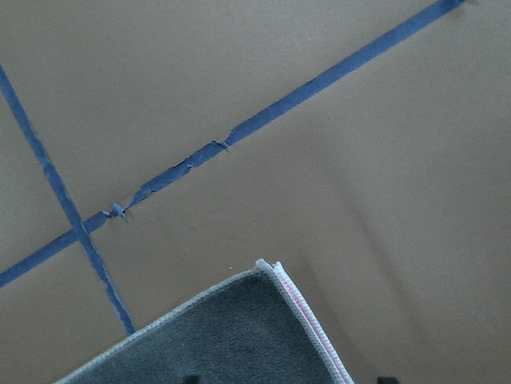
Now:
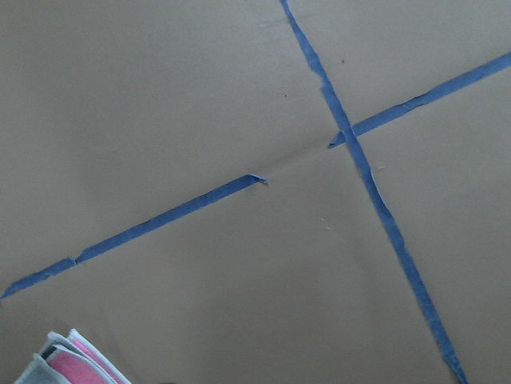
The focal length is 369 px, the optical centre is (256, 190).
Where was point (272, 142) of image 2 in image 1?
out of view
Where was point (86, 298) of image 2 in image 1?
[245, 188]
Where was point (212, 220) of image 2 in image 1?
[406, 61]
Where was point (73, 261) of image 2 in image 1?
[223, 143]
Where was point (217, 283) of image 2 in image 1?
[424, 141]
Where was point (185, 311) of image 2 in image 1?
[383, 184]
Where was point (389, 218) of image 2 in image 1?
out of view
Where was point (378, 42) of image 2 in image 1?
out of view
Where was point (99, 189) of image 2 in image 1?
[244, 48]
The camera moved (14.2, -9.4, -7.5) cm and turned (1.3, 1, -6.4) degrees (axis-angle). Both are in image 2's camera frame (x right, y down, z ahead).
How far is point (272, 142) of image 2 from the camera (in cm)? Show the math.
In image 1: out of view, so can't triangulate
Depth by eye ≈ 31.8 cm
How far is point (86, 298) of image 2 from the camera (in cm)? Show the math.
In image 1: (245, 188)
Lens distortion: small
Corrected for the turn = (245, 188) rotated by (-1.3, -1, 6.4) degrees = (238, 195)
Disparity in x = 238 − 86 = 152 px
Pixels from centre = 238 − 256 = -18 px
Depth = (focal length × move right − pixels from centre × move ahead) / disparity = (369 × 14.2 − (-18) × (-7.5)) / 152 = (5239.8 − 135) / 152 = 5104.8 / 152 = 33.6 cm
